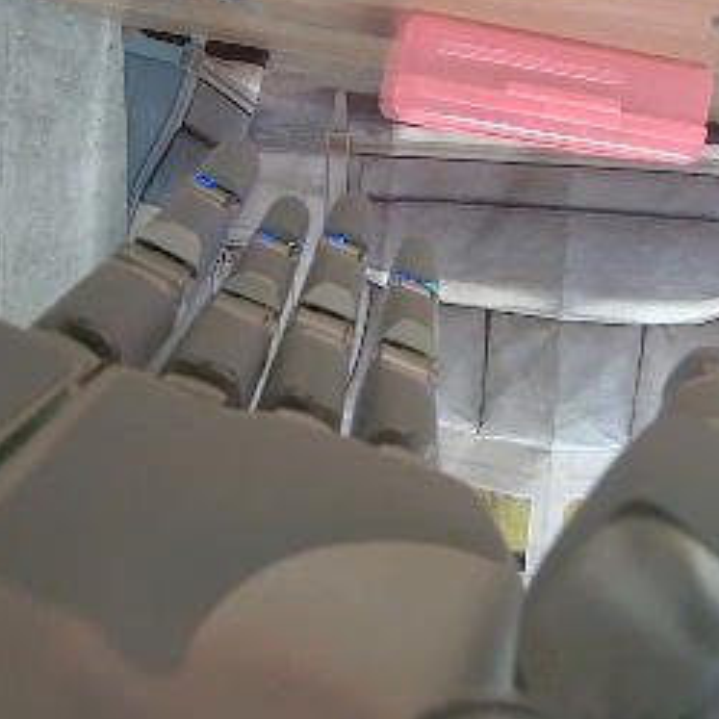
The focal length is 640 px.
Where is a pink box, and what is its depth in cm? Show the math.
Location: (489, 82)
Endpoints: (389, 63), (705, 117)
Size in the image = sqrt((705 - 389)^2 + (117 - 63)^2) = 321 px
Actual size: about 20.4 cm
Distance from the camera = focal length * actual size / size in the image = 640 * 20.4 / 321 = 40.7 cm
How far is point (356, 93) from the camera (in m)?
0.769
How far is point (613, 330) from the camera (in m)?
0.793
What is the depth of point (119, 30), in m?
0.756
